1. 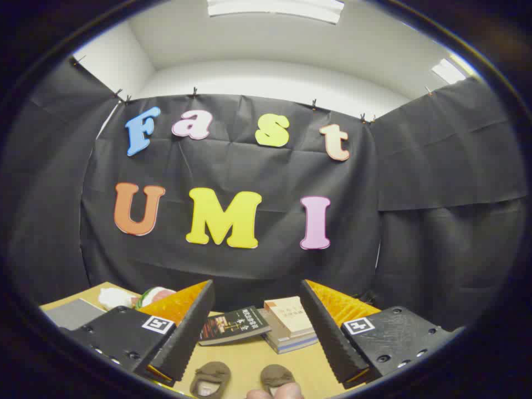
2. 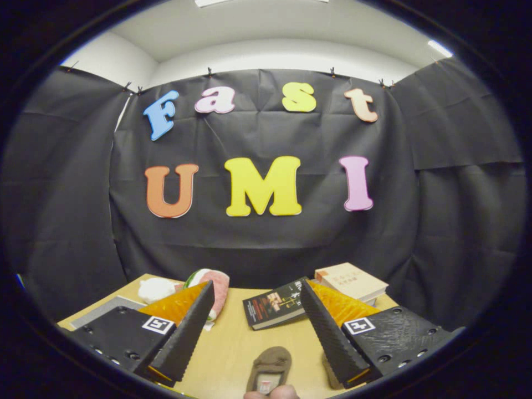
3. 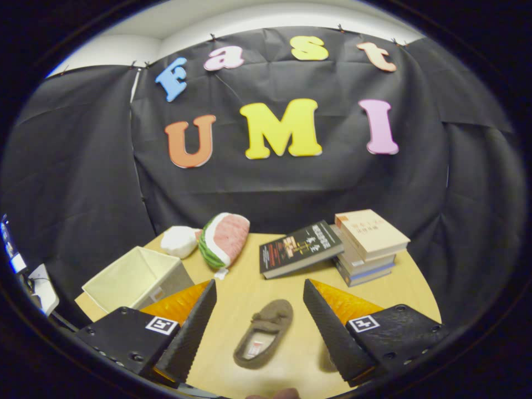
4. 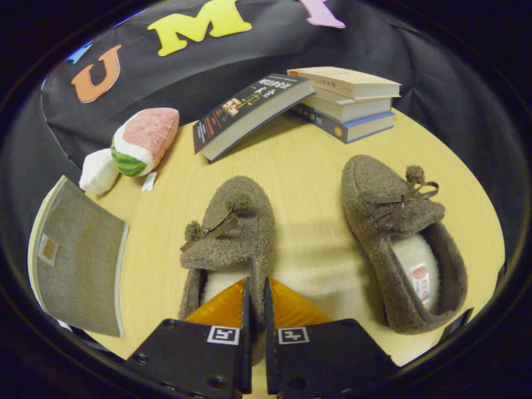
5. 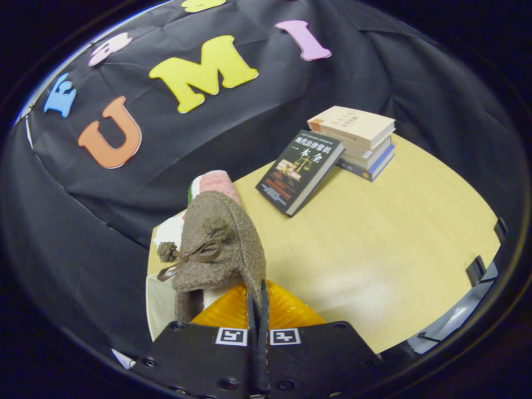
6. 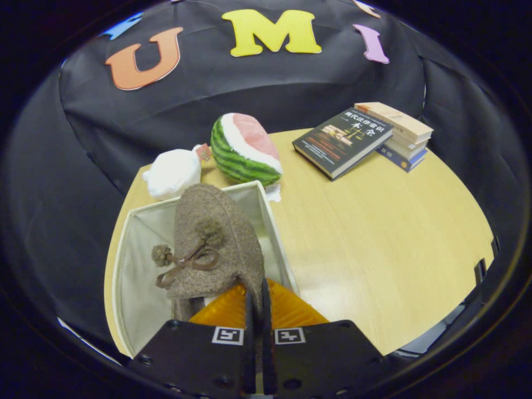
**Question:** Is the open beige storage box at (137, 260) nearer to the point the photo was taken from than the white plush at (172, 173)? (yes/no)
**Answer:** Yes

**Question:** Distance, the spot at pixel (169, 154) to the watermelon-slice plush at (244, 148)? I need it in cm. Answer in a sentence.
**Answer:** It's about 19.8 centimetres.

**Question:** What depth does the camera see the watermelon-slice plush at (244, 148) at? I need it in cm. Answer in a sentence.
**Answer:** Its depth is about 34.5 centimetres.

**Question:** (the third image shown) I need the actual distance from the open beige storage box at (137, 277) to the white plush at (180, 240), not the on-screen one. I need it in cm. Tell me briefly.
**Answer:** ~24.0 centimetres

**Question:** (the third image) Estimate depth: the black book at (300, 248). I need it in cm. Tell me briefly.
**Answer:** 51.9 centimetres from the camera.

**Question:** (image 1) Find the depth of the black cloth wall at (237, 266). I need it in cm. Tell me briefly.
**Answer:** Somewhere near 78.4 centimetres.

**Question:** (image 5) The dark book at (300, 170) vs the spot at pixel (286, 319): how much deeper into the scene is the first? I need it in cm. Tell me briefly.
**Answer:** Estimated 41.6 centimetres.

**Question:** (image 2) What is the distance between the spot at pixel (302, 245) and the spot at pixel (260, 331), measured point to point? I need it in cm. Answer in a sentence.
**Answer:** It comes to 48.6 centimetres.

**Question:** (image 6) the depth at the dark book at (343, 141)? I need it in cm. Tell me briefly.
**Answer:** 42.0 centimetres.

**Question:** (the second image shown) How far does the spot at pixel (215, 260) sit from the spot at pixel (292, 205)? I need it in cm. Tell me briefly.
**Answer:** About 47.9 centimetres apart.

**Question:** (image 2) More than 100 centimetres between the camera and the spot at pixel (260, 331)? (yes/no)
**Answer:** No

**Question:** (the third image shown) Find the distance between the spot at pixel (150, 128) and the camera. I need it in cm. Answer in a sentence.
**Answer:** The depth is 87.8 centimetres.

